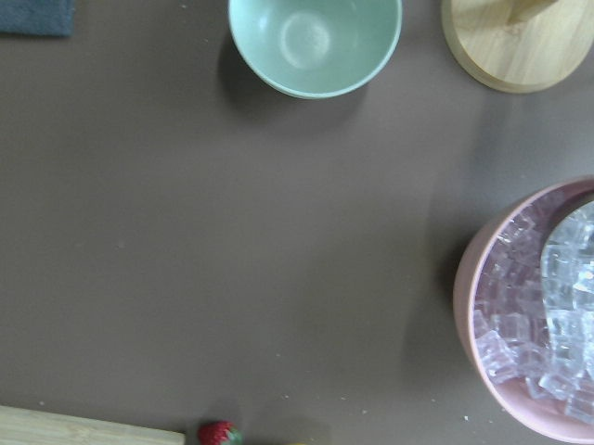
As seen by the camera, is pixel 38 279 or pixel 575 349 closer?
pixel 575 349

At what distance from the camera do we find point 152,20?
0.38 metres

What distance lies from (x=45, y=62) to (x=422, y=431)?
477mm

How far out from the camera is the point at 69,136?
0.38 metres

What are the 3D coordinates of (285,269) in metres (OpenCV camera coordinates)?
(-0.012, 0.044, 0.391)

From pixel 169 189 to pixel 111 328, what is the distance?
0.437ft

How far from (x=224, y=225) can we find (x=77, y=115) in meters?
0.16

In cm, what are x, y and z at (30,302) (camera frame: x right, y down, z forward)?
(-23.4, 7.1, 37.3)

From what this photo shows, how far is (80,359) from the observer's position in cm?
37.7

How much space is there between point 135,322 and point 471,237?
0.32m

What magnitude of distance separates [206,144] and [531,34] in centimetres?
31.4

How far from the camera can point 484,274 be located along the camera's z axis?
0.38 meters

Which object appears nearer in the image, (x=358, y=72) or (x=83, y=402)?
(x=358, y=72)

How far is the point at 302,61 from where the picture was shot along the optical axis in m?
0.38

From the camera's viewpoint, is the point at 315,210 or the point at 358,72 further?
the point at 315,210

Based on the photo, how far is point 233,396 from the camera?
15.32 inches

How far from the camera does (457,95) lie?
1.312 ft

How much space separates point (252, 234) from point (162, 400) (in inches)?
6.68

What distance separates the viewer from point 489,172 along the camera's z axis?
40.3 cm

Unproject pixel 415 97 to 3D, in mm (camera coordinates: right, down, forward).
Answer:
(108, -114, 397)

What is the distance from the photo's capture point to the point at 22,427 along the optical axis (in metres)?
0.36
